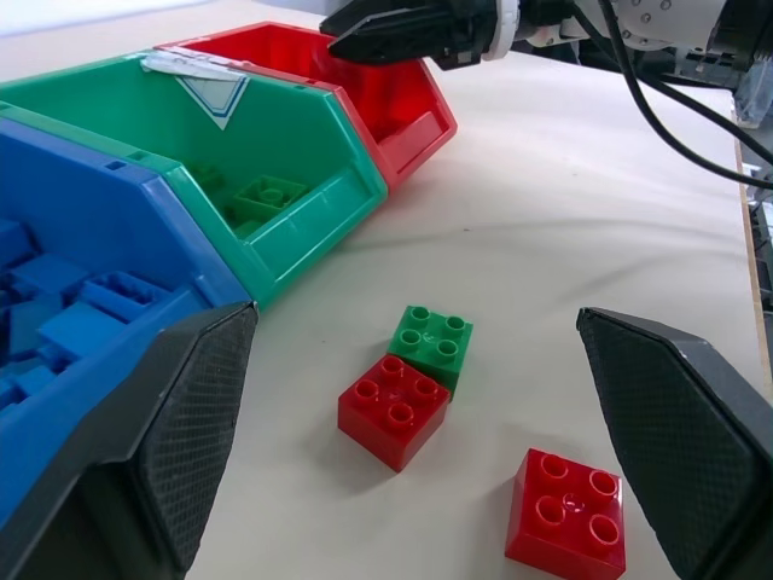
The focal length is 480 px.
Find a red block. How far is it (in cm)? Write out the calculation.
Location: (393, 410)
Edge pixels: (363, 445), (419, 372)
Size in pixels = sqrt((419 - 363)^2 + (445 - 372)^2) = 92 px
True size: about 3.5 cm
Distance = focal length * true size / size in pixels = 480 * 3.5 / 92 = 18.3 cm
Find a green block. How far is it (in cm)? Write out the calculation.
Location: (430, 341)
Edge pixels: (396, 332), (463, 360)
Size in pixels = sqrt((463 - 396)^2 + (360 - 332)^2) = 73 px
True size: about 3.0 cm
Distance = focal length * true size / size in pixels = 480 * 3.0 / 73 = 19.7 cm
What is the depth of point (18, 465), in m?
0.129
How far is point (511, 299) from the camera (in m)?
0.258
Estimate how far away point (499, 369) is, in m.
0.221
